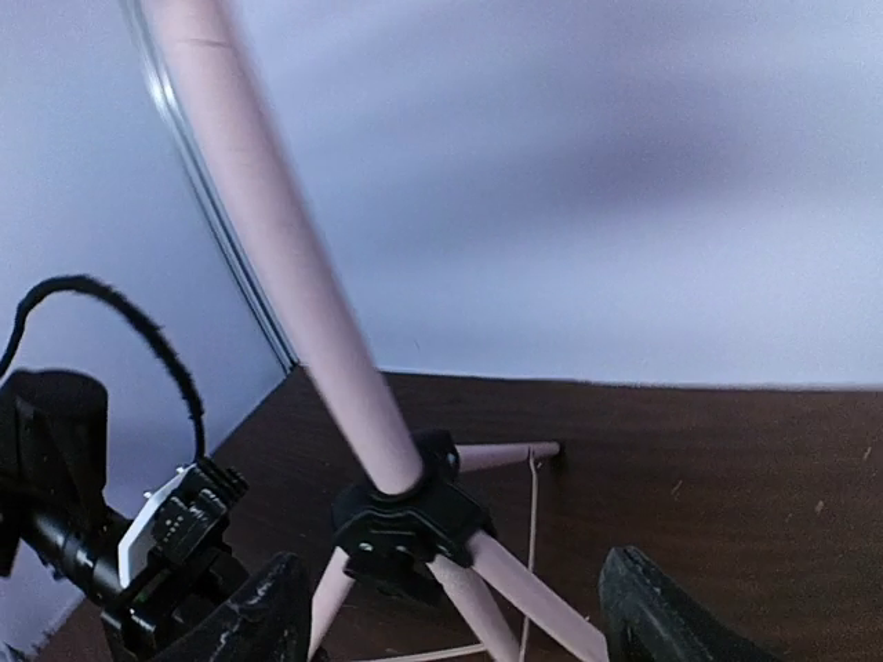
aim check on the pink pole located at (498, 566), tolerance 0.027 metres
no
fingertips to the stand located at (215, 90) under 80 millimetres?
no
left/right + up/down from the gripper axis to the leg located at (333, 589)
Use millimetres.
53 millimetres left, 92 millimetres down
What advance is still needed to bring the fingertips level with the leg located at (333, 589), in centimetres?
5.8 centimetres
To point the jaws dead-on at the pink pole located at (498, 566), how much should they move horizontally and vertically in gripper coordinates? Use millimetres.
18 millimetres right, 60 millimetres down
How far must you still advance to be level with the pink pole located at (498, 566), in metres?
0.050 metres
